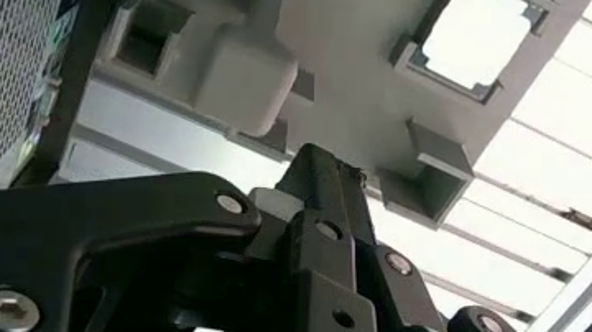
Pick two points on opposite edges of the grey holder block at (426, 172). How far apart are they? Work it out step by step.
Actual size: about 4.8 cm
Endpoints: (403, 215), (446, 139)
Size in pixels = sqrt((446 - 403)^2 + (215 - 139)^2) = 87 px
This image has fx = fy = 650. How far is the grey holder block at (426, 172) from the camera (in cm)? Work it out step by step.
Depth = focal length * actual size / size in pixels = 650 * 4.8 / 87 = 35.9 cm
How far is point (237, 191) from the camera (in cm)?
11.6
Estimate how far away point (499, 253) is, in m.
0.415
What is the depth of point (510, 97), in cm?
35.2
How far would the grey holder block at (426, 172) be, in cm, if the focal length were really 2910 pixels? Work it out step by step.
Depth = focal length * actual size / size in pixels = 2910 * 4.8 / 87 = 160.6 cm
